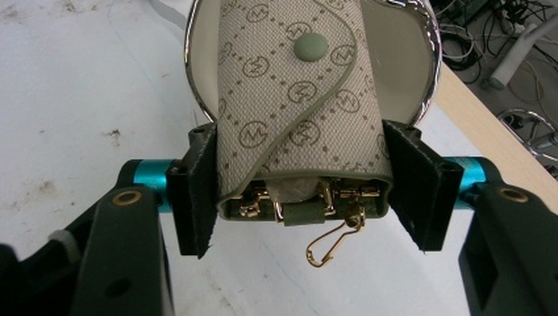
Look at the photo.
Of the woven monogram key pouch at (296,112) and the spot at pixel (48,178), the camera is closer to the woven monogram key pouch at (296,112).
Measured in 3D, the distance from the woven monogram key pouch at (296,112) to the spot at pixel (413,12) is 8.1cm.
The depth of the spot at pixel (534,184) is 27.2cm.
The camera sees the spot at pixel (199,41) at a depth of 14.7cm.
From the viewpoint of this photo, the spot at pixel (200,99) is 13.7cm away.
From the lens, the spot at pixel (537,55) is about 133.9cm away.
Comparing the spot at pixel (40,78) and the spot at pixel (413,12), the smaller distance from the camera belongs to the spot at pixel (413,12).
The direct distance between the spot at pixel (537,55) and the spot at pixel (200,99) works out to 180.2cm.
